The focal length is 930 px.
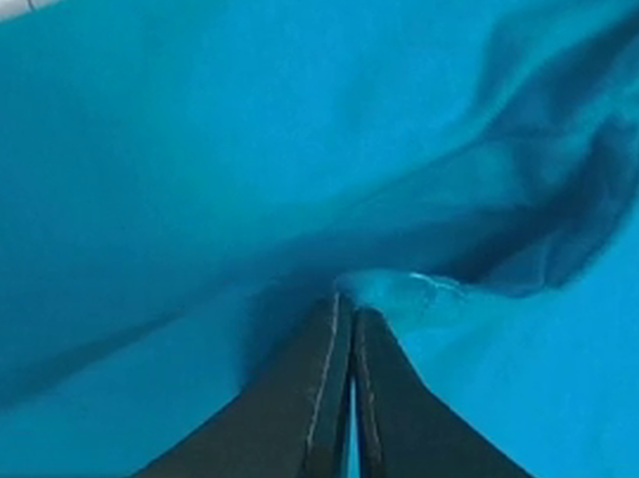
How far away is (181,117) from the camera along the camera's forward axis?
0.14 metres

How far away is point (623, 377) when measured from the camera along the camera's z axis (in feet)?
0.78

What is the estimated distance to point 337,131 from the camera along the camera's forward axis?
0.498ft

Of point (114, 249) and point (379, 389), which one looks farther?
point (114, 249)

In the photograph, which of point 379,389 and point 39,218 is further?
point 39,218

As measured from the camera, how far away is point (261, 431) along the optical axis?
9.2 cm

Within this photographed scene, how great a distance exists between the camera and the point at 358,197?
0.16 m

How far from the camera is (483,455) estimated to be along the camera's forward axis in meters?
0.09

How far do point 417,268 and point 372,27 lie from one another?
0.175 feet

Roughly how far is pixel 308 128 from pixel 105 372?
56mm

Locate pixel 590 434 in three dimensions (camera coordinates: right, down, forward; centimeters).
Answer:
(7.1, 5.1, 24.3)

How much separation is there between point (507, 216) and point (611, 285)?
49 mm

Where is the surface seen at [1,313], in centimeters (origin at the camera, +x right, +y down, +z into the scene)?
(-5.0, 1.2, 14.7)

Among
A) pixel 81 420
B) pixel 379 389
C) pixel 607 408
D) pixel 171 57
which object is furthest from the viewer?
pixel 607 408

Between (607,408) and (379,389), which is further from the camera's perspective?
(607,408)

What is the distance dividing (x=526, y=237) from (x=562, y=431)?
7.3cm

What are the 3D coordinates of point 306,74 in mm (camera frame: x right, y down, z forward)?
(-2, -26, 145)

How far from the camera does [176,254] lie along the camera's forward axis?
6.07 inches

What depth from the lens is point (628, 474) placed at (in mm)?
261

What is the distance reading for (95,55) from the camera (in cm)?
13.2

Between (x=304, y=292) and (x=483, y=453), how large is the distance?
88 millimetres

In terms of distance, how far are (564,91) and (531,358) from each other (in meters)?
0.07

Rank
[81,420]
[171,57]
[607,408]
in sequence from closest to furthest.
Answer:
1. [171,57]
2. [81,420]
3. [607,408]
